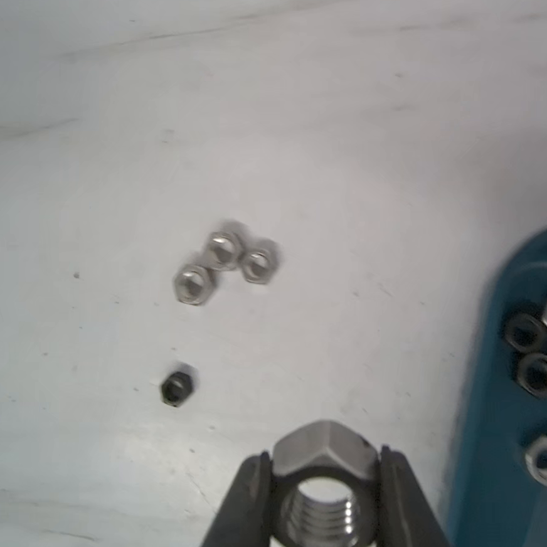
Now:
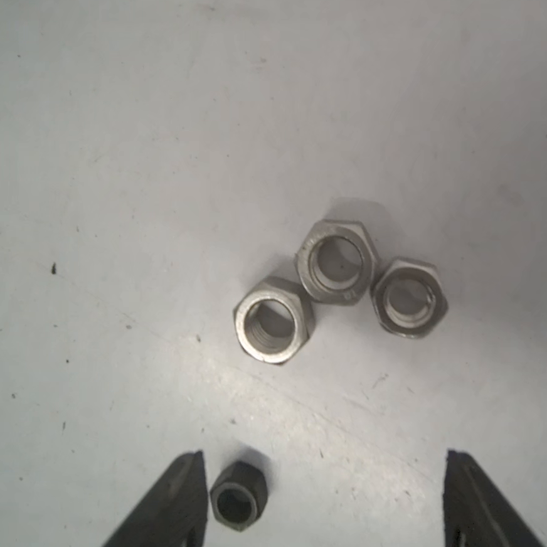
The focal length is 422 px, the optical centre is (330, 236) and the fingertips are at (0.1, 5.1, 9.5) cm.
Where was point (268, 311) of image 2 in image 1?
[190, 281]
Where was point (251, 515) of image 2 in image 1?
[183, 398]
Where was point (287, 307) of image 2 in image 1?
[200, 279]
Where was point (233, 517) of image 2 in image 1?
[173, 399]
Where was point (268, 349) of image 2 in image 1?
[189, 297]
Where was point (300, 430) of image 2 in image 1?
[210, 348]
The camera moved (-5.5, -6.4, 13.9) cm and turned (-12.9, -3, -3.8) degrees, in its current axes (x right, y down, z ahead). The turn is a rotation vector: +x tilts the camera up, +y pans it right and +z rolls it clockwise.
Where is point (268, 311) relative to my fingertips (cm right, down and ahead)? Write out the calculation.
Match in image 1: (190, 281)
Lens distortion: small
With the camera's turn undone = (190, 281) rotated by (12.9, 3, 3.8) degrees = (214, 177)
Parallax in y = 177 - 311 = -134 px
Pixels from centre = 177 - 236 = -59 px
Depth = (focal length * move down - pixels from centre * move ahead) / parallax = (422 * (-6.4) - (-59) * 13.9) / (-134) = (-2700.8 - (-820.1)) / (-134) = -1880.7 / (-134) = 14.0 cm
Right of the camera: about -2.0 cm
Down from the camera: about 2.3 cm
Offset = (right, down, depth) - fingertips = (-2.0, 2.3, 14.0) - (0.1, 5.1, 9.5) = (-2.1, -2.8, 4.5) cm
Between the fingers? no
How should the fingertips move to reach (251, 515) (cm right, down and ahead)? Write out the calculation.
Match in image 1: (183, 398)
Lens distortion: small
With the camera's turn undone = (183, 398) rotated by (12.9, 3, 3.8) degrees = (208, 286)
Parallax in y = 286 - 515 = -229 px
Pixels from centre = 286 - 236 = 50 px
Depth = (focal length * move down - pixels from centre * move ahead) / parallax = (422 * (-6.4) - 50 * 13.9) / (-229) = (-2700.8 - 695) / (-229) = -3395.8 / (-229) = 14.8 cm
Right of the camera: about -2.7 cm
Down from the camera: about 9.1 cm
Offset = (right, down, depth) - fingertips = (-2.7, 9.1, 14.8) - (0.1, 5.1, 9.5) = (-2.8, 4.0, 5.3) cm
Between the fingers? no
